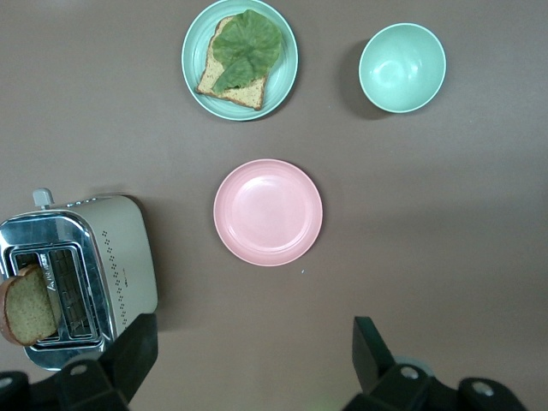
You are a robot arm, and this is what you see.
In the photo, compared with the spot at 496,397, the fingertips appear higher.
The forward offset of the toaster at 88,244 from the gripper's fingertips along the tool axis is 306 millimetres.
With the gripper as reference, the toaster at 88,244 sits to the left.
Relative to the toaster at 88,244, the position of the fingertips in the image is lower.
